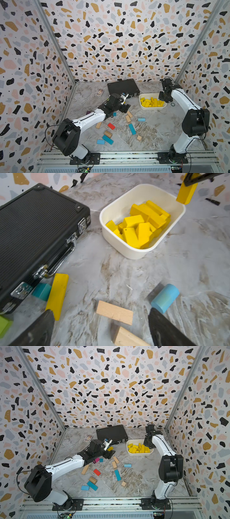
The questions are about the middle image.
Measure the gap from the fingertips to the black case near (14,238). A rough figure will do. approx. 0.26 m
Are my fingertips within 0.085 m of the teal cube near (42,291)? no
